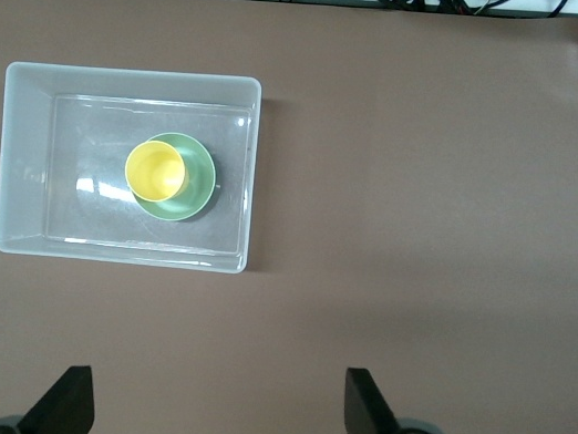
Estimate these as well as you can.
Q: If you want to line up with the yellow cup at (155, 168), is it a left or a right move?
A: Left.
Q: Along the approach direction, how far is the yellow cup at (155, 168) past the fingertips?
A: 418 millimetres.
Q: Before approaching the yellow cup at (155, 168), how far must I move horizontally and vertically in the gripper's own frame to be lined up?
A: 111 millimetres to the left and 110 millimetres up.
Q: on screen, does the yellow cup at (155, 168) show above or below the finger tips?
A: Above.
